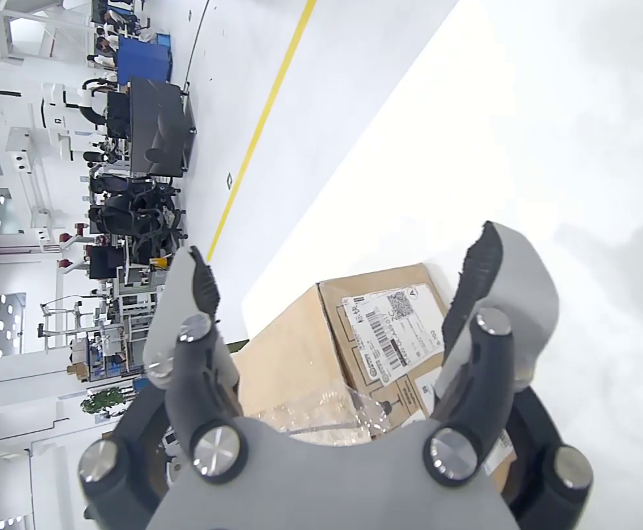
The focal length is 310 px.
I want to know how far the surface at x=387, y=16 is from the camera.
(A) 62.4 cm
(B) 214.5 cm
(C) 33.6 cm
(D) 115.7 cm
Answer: D
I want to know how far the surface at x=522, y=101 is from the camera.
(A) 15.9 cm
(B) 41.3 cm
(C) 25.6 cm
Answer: C
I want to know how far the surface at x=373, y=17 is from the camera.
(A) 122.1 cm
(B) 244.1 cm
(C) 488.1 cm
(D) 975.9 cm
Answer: A
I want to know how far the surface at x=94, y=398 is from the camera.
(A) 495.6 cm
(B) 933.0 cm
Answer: A
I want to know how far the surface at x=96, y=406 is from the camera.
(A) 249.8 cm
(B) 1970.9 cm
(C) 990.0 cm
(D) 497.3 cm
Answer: D
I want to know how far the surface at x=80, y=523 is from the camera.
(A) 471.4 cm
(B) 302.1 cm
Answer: A
